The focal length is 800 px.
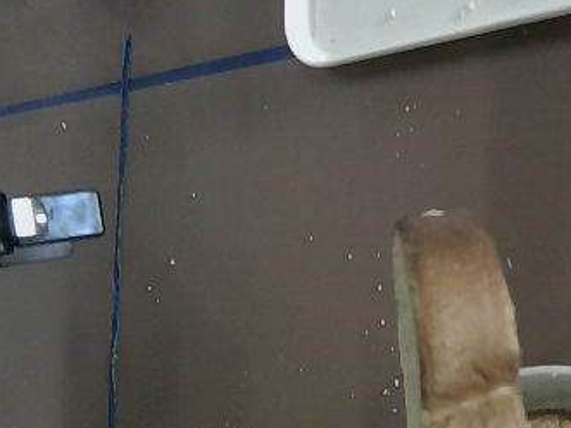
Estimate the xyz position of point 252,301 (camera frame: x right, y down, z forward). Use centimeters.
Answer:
(-2.1, 5.6, 52.5)

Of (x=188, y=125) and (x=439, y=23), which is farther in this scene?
(x=188, y=125)

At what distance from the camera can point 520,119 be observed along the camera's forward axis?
37.9cm

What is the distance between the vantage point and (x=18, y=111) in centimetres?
79.1

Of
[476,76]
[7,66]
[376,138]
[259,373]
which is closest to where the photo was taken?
[476,76]

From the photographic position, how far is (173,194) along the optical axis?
59.6cm

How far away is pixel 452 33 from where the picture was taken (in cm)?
40.0

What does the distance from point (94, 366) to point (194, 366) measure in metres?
0.133

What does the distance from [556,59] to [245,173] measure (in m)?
0.234

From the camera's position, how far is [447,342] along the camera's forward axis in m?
0.131

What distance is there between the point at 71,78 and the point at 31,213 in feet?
1.266

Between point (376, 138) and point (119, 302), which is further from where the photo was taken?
point (119, 302)

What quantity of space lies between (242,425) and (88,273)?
221mm

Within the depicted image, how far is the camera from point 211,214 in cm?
56.1

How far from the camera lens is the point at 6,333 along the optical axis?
0.785 metres

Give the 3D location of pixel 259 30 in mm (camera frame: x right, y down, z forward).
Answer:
(-17, -121, 532)

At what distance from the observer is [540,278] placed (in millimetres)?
368

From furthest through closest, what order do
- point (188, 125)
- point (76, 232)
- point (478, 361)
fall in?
point (188, 125) → point (76, 232) → point (478, 361)

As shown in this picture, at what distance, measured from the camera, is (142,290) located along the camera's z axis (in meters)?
0.620

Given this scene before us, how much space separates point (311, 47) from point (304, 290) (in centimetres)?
14.8

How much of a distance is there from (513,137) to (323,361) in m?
0.180

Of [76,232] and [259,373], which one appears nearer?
[76,232]

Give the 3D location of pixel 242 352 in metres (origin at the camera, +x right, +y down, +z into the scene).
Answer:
(-0.028, 0.091, 0.530)
